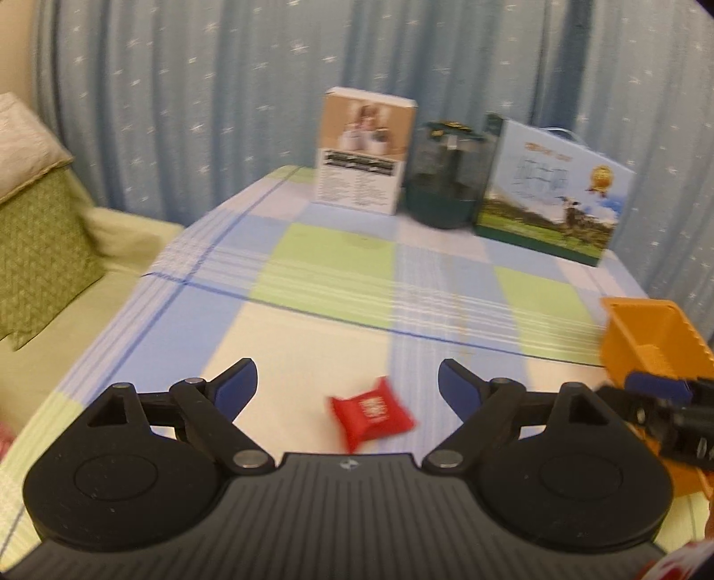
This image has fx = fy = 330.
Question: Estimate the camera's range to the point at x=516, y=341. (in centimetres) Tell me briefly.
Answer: The depth is 33.2 centimeters.

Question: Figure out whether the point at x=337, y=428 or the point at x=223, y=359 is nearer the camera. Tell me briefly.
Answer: The point at x=337, y=428 is nearer the lens.

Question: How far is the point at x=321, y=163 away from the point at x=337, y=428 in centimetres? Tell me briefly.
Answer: Estimated: 40.7 centimeters.

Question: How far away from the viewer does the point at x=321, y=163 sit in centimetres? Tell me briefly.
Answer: Around 50.7 centimeters.

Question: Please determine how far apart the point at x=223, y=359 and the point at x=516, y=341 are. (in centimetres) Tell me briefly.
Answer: That's roughly 30.0 centimeters.

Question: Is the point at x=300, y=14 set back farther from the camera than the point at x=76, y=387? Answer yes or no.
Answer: yes

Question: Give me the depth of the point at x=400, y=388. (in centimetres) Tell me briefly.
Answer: 27.1 centimeters.

